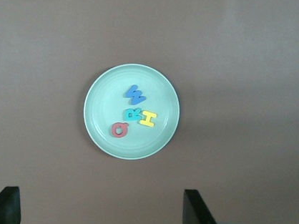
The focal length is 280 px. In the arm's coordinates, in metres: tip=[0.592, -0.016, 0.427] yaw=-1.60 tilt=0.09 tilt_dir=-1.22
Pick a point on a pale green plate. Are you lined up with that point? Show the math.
Pale green plate: at (109, 105)
Spot straight below the gripper: (98, 117)
Error right in the image ≈ 0.023 m
Error up in the image ≈ 0.025 m
Image right, in the arm's axes = (cos(yaw), sin(yaw)) = (cos(-1.60), sin(-1.60)) = (-0.029, -1.000)
Image up, in the arm's axes = (-sin(yaw), cos(yaw)) = (1.000, -0.029)
Move = error right × image right + error up × image up = 0.023 × (-0.029, -1.000) + 0.025 × (1.000, -0.029) = (0.024, -0.024) m
Goal = tip + move = (0.592, -0.016) + (0.024, -0.024) = (0.616, -0.040) m
Length of the move = √(0.024² + (-0.024)²) = 0.034 m
Lined up (within 0.02 m)? 0.034 ≥ 0.02, so no
